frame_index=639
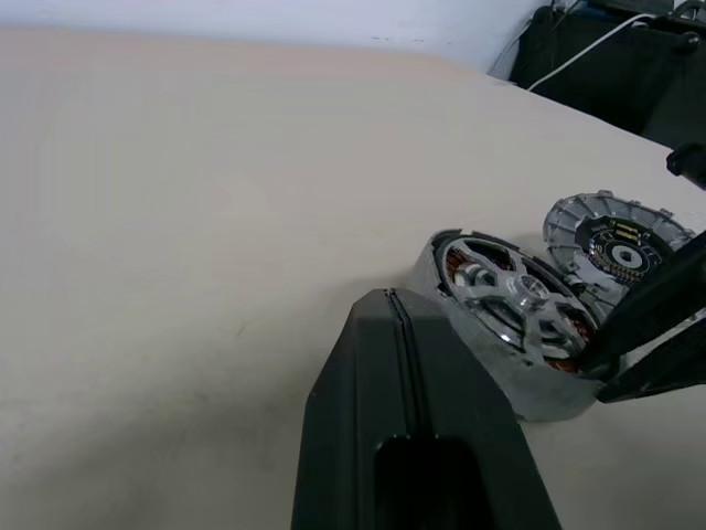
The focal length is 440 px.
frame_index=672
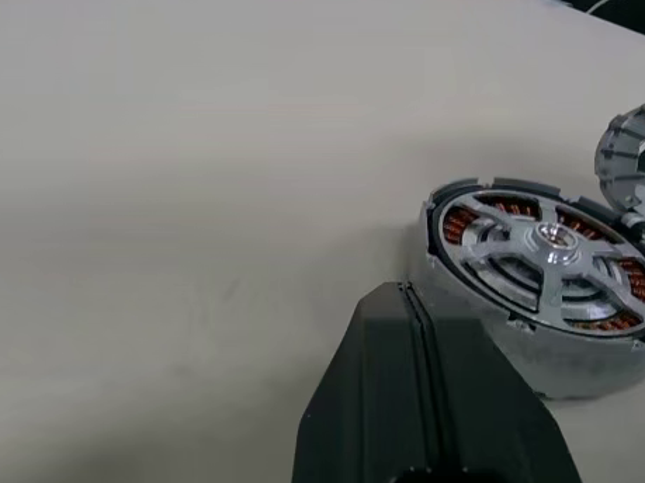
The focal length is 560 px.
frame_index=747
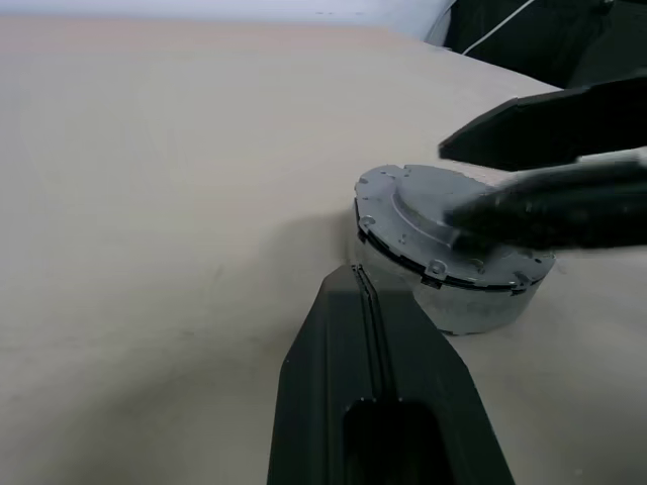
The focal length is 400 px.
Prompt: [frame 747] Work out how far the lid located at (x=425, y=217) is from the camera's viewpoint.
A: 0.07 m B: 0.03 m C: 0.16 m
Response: C: 0.16 m

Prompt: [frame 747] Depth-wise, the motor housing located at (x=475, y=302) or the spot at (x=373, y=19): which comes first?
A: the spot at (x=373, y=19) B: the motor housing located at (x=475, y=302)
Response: B: the motor housing located at (x=475, y=302)

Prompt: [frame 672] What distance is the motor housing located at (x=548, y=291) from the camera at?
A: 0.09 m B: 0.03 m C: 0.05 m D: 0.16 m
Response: D: 0.16 m

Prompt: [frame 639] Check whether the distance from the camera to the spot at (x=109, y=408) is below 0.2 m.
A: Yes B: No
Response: A: Yes

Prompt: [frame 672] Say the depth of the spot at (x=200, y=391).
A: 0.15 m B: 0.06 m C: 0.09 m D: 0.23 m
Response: A: 0.15 m

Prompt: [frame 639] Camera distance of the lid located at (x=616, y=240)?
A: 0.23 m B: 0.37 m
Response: A: 0.23 m

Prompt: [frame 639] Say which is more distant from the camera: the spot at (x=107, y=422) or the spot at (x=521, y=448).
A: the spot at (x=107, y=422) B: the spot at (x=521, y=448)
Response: A: the spot at (x=107, y=422)

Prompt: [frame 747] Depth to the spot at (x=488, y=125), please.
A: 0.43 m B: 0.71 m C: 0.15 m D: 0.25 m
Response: C: 0.15 m

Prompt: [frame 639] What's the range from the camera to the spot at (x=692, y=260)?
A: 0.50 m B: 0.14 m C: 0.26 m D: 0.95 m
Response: B: 0.14 m

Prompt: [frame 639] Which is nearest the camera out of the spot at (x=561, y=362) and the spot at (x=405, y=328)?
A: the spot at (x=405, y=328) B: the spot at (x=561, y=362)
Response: A: the spot at (x=405, y=328)

